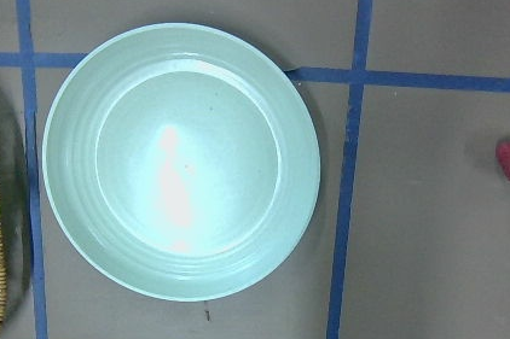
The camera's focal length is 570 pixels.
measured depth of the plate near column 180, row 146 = 413 millimetres
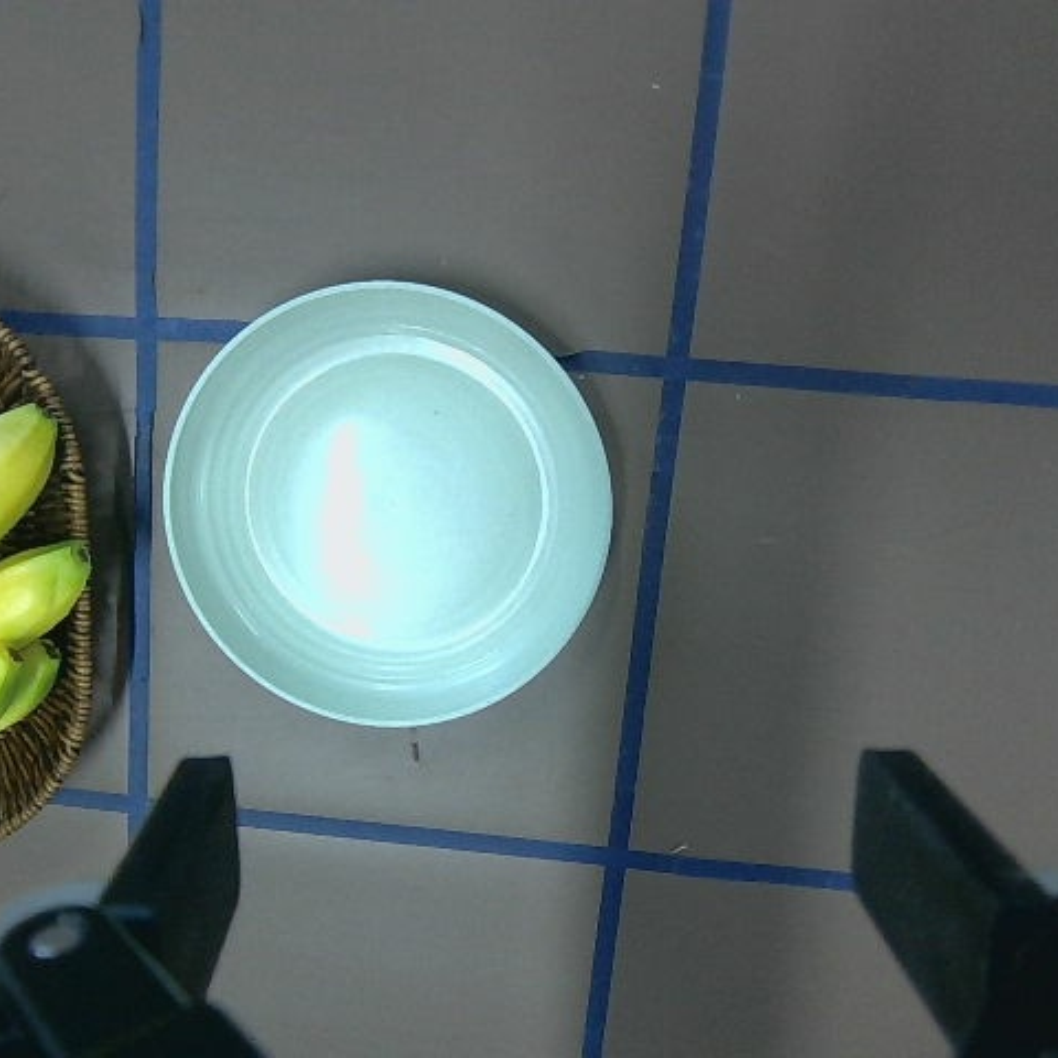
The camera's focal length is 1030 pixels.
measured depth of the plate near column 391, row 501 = 467 millimetres
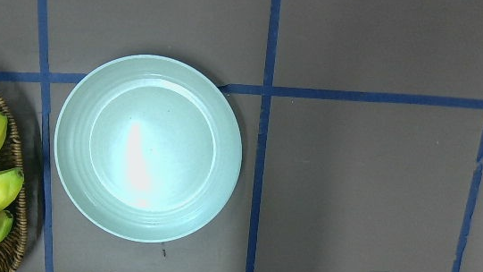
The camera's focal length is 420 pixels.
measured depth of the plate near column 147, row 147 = 454 millimetres
